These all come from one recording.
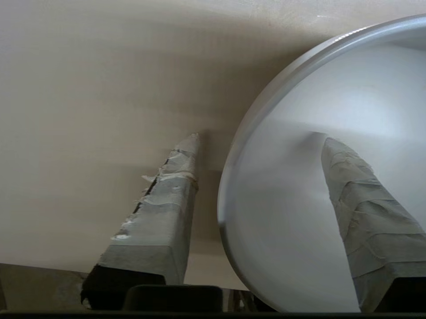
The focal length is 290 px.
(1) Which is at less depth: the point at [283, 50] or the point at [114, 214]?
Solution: the point at [283, 50]
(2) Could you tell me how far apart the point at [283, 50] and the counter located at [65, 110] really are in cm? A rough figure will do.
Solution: approximately 11 centimeters
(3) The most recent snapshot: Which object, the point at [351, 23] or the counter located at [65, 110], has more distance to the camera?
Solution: the counter located at [65, 110]
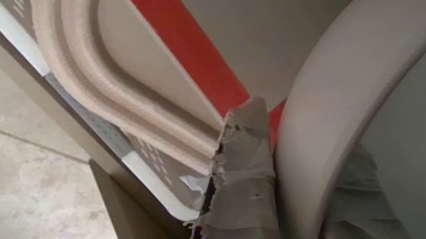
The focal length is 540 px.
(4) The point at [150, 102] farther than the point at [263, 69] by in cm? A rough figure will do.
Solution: approximately 9 centimeters
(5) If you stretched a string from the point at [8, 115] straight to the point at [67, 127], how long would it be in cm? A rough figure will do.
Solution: approximately 12 centimeters
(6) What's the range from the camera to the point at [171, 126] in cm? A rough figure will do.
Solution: approximately 25 centimeters
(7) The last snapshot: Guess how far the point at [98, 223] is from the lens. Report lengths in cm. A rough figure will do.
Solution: approximately 72 centimeters
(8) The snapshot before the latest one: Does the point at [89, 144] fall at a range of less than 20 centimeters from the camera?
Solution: yes
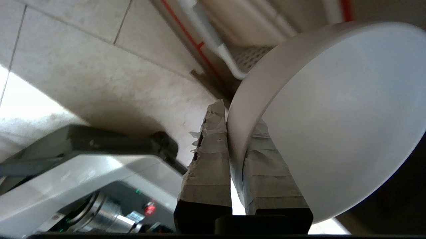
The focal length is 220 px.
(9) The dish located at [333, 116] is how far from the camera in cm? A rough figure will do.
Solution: approximately 14 centimeters
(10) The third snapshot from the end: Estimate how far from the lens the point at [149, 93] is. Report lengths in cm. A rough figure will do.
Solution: approximately 14 centimeters
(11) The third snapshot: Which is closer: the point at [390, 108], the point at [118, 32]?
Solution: the point at [390, 108]
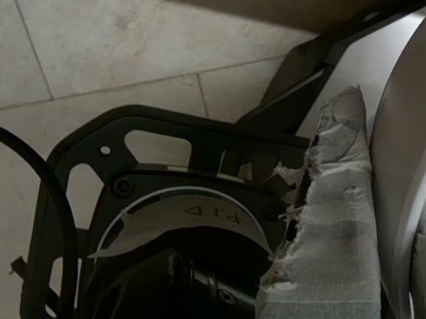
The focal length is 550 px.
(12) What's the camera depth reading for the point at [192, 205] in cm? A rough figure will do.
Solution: approximately 28 centimeters
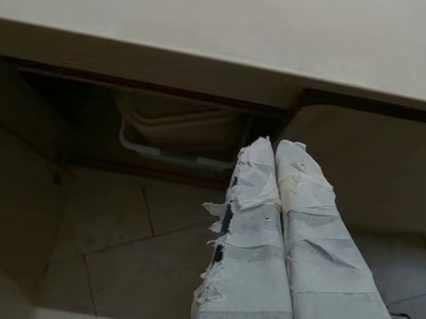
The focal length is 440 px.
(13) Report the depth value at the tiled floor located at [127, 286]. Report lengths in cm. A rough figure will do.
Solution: approximately 112 centimeters
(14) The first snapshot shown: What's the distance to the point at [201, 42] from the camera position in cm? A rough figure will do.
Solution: approximately 13 centimeters
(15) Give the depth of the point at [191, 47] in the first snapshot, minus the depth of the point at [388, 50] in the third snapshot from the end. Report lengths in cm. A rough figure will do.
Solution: 3 centimeters
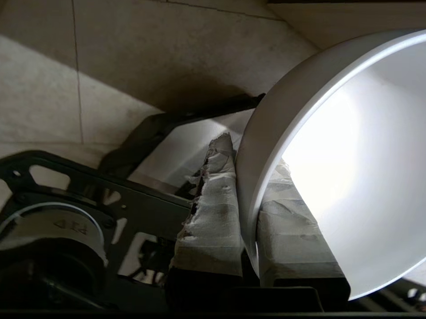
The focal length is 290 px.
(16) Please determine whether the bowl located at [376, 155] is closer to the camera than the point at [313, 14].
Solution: yes
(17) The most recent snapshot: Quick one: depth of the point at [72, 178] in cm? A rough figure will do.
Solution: approximately 28 centimeters
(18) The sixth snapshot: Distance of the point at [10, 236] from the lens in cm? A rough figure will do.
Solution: approximately 22 centimeters
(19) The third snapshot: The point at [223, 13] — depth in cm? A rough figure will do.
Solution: approximately 35 centimeters
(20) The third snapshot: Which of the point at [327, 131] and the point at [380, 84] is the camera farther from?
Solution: the point at [327, 131]
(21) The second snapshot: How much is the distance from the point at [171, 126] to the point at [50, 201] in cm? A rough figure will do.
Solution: approximately 48 centimeters
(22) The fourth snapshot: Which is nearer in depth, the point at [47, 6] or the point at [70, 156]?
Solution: the point at [70, 156]
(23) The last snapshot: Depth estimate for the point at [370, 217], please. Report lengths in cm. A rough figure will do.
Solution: approximately 14 centimeters
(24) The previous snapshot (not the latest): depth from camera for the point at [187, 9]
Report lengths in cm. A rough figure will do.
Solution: approximately 29 centimeters
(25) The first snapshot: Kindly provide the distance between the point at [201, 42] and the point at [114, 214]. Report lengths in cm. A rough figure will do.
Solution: approximately 11 centimeters
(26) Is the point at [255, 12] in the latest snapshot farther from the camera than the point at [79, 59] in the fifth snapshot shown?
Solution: yes
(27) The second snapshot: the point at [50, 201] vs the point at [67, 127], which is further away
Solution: the point at [50, 201]
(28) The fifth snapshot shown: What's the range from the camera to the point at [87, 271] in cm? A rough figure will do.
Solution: approximately 113 centimeters
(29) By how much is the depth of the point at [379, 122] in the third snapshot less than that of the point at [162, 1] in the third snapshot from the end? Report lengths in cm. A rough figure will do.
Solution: 57 centimeters
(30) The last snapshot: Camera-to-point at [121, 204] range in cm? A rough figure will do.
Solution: approximately 30 centimeters
